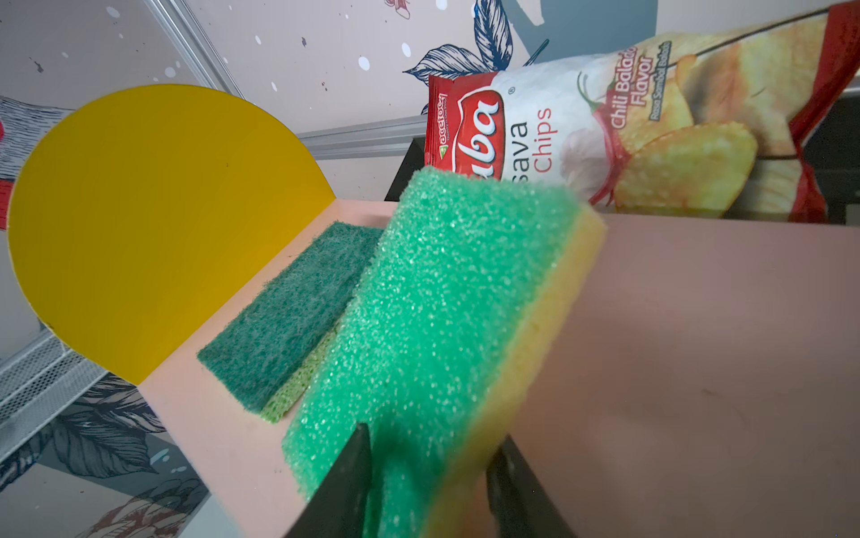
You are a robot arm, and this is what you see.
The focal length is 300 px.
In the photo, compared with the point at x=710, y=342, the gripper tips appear lower.
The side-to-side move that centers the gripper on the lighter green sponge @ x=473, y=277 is 14 millimeters to the right.
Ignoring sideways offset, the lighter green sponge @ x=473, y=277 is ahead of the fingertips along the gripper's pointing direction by 16 millimeters.
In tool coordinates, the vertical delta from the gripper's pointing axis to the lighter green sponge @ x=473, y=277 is 45 millimeters up.
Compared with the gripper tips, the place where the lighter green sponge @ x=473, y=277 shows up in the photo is higher.
